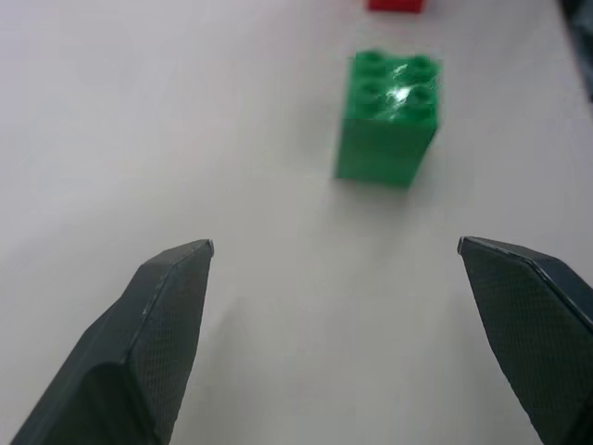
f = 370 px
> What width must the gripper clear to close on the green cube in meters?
Best guess: 0.031 m.
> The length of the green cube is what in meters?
Somewhere around 0.047 m.
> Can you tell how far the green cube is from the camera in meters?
0.121 m or so.
